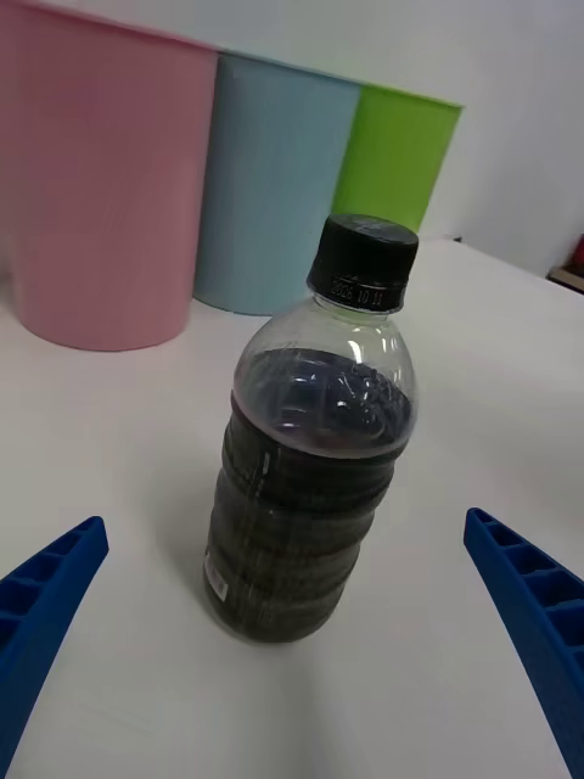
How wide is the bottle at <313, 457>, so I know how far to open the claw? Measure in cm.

I'd estimate 6.3 centimetres.

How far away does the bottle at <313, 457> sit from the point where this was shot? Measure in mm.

The depth is 154 millimetres.

